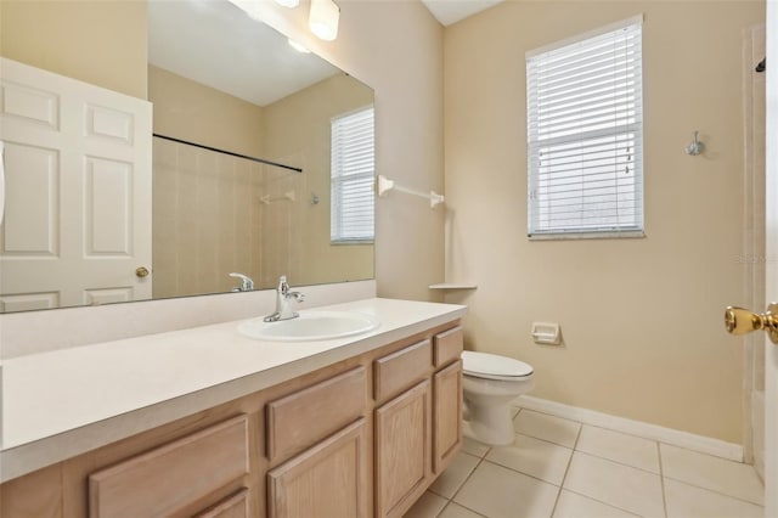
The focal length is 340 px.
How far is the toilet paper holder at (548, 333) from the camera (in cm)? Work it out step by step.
Edges: (531, 334), (561, 334)
Real size ≈ 19.7 cm
Apparent size = 561 − 531 = 30 px
Depth = focal length × real size ÷ apparent size = 340 × 19.7 ÷ 30 = 223.3 cm
